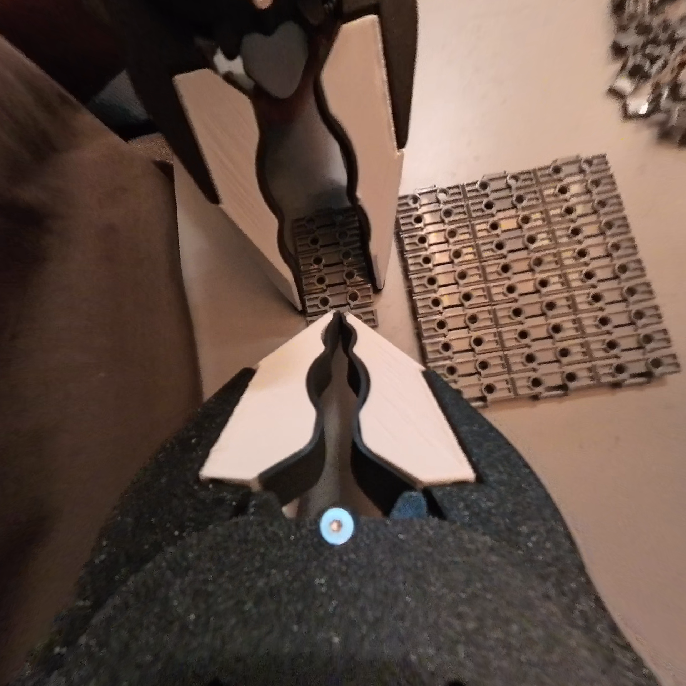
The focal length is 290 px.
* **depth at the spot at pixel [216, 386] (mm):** 166
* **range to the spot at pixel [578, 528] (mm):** 137
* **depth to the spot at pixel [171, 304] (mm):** 169
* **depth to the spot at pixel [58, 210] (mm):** 155
